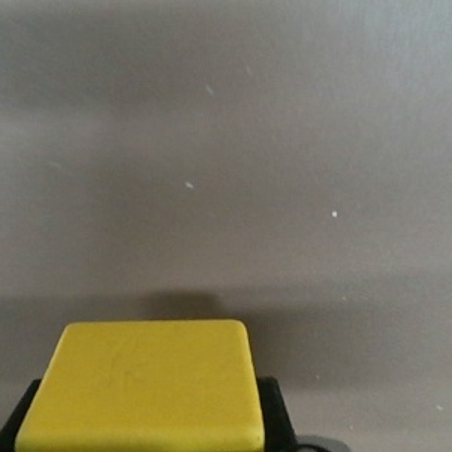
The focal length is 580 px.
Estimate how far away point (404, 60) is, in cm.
15.3
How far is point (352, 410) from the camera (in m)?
0.19
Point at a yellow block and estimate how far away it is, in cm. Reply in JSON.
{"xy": [139, 443], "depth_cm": 10.7}
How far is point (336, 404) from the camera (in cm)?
18.7
